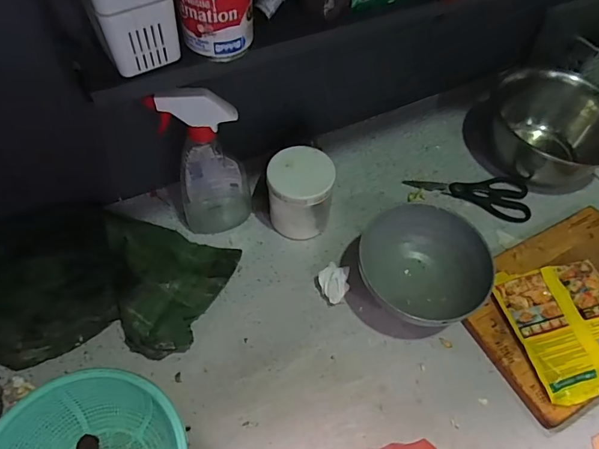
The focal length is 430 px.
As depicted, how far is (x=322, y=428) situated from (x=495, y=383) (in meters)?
0.215

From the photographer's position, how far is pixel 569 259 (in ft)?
2.002

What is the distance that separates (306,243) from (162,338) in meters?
0.233

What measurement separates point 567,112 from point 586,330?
1.218 feet

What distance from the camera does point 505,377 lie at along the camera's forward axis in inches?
20.60

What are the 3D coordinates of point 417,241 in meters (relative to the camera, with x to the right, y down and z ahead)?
(0.156, 0.022, 0.576)

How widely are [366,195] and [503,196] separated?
21.2cm

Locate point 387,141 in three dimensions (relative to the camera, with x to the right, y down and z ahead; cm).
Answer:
(14.9, -14.2, 73.9)

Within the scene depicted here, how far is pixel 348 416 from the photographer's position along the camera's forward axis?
1.631 ft

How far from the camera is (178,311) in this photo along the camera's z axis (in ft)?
1.699

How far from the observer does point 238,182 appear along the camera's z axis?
63.5 centimetres

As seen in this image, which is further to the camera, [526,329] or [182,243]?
[182,243]

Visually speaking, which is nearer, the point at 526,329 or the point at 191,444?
the point at 191,444

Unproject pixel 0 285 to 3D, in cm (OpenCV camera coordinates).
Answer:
(-39.7, 8.1, 57.7)

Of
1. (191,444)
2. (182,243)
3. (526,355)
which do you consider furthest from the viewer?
(182,243)

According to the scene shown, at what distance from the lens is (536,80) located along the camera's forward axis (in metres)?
0.716

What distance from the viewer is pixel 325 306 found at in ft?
1.867

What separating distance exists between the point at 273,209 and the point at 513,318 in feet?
1.115

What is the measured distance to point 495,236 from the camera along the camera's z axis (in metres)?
0.640

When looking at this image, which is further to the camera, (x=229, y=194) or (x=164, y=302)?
(x=229, y=194)

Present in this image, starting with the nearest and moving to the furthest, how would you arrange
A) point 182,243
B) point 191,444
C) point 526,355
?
point 191,444
point 526,355
point 182,243

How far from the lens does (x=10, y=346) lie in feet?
1.637

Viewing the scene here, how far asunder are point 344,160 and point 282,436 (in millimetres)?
418
